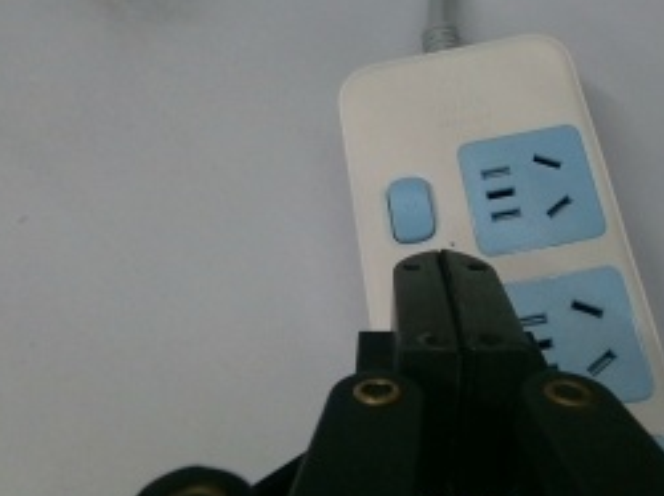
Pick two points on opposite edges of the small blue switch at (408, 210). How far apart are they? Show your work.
Physical span ≈ 1.1 cm
Edge pixels: (388, 213), (430, 207)
Apparent span = √((430 − 388)² + (213 − 207)²) = 42 px
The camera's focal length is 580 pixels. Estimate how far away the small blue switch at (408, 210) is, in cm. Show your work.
Distance = focal length × physical span ÷ apparent span = 580 × 1.1 ÷ 42 = 15.2 cm
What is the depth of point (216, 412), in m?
0.176
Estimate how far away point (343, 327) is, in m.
0.179
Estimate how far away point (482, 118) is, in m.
0.164
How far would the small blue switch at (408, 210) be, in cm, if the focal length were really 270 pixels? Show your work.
Distance = focal length × physical span ÷ apparent span = 270 × 1.1 ÷ 42 = 7.1 cm
